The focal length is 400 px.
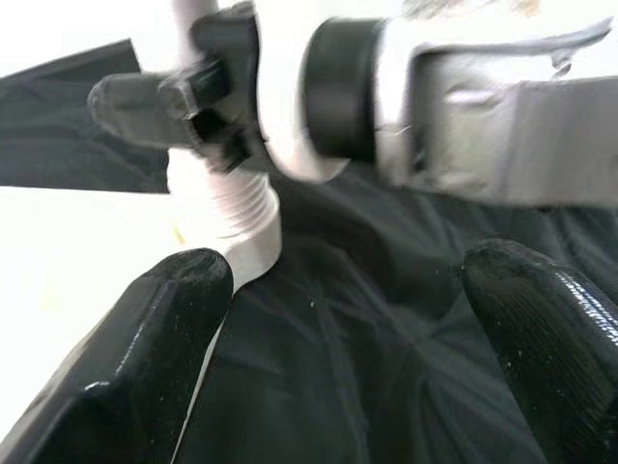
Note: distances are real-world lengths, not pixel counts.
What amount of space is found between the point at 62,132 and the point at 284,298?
25.5 centimetres

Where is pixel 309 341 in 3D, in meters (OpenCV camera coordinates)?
(0.000, 0.056, 0.197)

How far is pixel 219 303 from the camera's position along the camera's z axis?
93 millimetres

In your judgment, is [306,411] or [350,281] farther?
[350,281]

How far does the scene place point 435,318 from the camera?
0.201 meters

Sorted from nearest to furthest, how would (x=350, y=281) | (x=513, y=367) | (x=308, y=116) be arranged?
1. (x=513, y=367)
2. (x=308, y=116)
3. (x=350, y=281)

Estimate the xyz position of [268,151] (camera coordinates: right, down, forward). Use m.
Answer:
(-0.012, -0.023, 0.115)

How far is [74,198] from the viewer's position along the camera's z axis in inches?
10.29

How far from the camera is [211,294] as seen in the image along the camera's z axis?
8.7 cm

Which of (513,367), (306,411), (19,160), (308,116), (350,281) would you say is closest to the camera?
(513,367)

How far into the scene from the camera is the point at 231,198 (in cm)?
18.4

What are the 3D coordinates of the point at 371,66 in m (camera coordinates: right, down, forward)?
(0.015, -0.039, 0.096)

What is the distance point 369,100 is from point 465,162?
29 mm

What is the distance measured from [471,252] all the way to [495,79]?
0.132 feet

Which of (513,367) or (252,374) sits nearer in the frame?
(513,367)

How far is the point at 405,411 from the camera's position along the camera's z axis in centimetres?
17.0

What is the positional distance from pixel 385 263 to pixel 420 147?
132 mm

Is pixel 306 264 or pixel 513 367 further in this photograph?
pixel 306 264

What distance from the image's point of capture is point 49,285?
210 mm

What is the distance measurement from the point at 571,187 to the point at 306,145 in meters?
0.066

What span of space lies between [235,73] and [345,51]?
0.101 ft

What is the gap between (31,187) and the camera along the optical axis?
28.0 cm

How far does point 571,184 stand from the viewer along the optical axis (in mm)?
93
